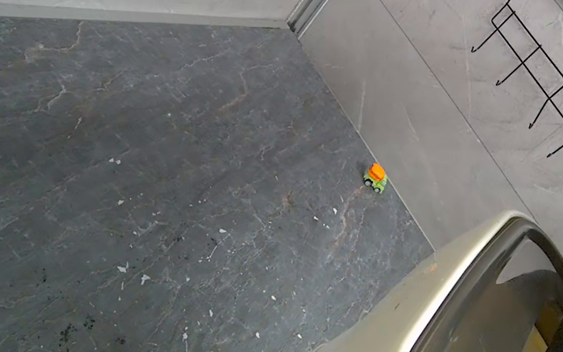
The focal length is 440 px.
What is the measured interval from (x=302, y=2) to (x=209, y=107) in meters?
0.397

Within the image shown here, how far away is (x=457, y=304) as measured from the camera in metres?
0.162

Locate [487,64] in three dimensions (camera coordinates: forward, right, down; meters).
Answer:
(0.737, 0.380, -0.193)

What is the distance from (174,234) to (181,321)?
9.8 centimetres

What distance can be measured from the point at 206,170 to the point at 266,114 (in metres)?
0.172

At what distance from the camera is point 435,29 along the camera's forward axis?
79.4 cm

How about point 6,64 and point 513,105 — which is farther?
point 513,105

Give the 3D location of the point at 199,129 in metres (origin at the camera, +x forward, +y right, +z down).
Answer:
(0.681, -0.110, -0.066)

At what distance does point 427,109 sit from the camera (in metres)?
0.844

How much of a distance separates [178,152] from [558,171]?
2.045 ft

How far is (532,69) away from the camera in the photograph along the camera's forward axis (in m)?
0.681

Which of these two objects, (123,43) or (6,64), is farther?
(123,43)

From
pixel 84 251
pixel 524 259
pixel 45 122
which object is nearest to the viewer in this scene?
pixel 524 259

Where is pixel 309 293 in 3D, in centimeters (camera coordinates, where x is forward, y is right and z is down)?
(62.9, 4.5, 15.0)

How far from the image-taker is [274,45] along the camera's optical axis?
0.896 m

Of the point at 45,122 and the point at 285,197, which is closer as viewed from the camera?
the point at 45,122

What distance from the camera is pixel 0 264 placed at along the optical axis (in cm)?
47.7

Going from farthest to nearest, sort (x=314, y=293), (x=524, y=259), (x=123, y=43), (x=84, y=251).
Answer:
(x=123, y=43) > (x=314, y=293) > (x=84, y=251) > (x=524, y=259)

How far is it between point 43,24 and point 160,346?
0.412 metres

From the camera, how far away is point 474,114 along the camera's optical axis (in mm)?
777

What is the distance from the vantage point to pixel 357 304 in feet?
2.170

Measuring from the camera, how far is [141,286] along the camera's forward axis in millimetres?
527

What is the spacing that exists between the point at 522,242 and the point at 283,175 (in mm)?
523
